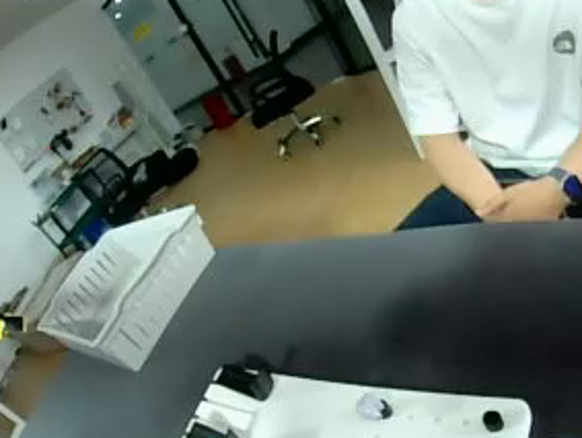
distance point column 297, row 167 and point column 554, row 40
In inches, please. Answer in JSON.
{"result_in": 90.5}
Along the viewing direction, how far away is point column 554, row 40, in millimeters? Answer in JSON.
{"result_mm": 627}
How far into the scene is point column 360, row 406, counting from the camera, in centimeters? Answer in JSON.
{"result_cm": 28.9}
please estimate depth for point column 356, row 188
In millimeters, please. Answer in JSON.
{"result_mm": 2260}
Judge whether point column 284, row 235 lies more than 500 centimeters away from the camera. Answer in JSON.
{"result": false}
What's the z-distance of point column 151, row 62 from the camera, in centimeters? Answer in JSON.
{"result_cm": 474.3}
